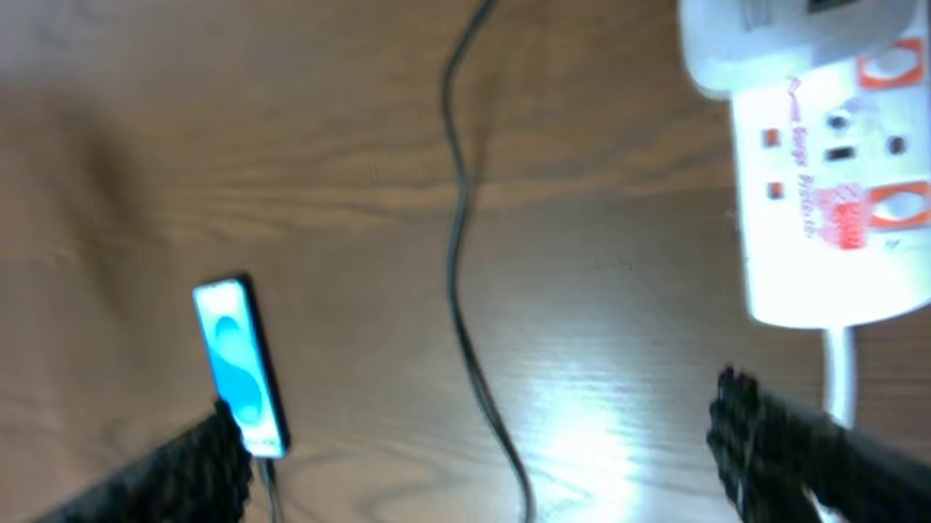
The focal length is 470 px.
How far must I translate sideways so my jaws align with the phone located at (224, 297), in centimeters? Seen from the wrist camera, the phone located at (224, 297) is offset from the fingertips by 20.6 centimeters to the left.
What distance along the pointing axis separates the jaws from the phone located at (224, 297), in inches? In the pointing direction, the distance still to close between the jaws and the phone located at (224, 297) is 11.1 inches.
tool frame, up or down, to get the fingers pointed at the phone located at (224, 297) In the end effector's frame, the vertical direction toward the phone located at (224, 297) is down.
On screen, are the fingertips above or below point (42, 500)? In the picture, the fingertips are above point (42, 500).
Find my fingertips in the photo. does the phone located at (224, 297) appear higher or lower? The phone located at (224, 297) is higher in the photo.
